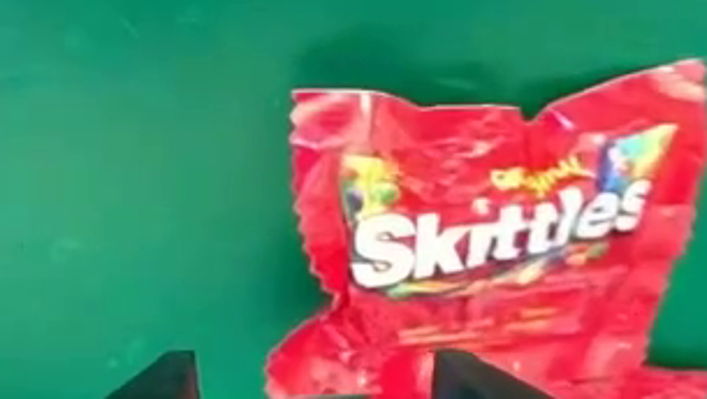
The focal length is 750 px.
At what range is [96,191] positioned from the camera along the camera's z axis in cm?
14.6

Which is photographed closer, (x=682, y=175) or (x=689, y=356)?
(x=682, y=175)

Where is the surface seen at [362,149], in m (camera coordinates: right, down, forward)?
(0.001, -0.008, 0.129)

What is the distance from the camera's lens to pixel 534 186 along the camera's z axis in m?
0.136

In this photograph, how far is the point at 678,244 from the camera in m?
0.158

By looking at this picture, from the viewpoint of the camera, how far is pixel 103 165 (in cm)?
14.3

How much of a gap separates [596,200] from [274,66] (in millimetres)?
63

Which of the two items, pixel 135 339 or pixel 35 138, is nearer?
pixel 35 138

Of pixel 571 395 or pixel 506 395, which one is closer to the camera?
pixel 506 395

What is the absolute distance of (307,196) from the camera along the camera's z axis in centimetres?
13.2

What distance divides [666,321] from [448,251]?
0.075 meters

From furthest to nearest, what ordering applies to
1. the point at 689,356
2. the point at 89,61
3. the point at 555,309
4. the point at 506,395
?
the point at 689,356
the point at 555,309
the point at 89,61
the point at 506,395

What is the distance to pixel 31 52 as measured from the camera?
13.0 cm

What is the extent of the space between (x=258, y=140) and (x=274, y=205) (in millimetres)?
15

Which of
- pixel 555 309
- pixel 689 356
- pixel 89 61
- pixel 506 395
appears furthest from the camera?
pixel 689 356

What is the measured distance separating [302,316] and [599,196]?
0.067 metres

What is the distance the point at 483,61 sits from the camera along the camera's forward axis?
143 mm

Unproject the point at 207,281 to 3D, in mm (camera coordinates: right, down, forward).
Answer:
(-32, 18, 161)

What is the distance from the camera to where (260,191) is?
151 mm

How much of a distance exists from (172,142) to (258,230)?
0.026m

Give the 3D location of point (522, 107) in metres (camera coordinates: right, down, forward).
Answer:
(0.031, -0.017, 0.149)

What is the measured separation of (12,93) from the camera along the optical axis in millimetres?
133
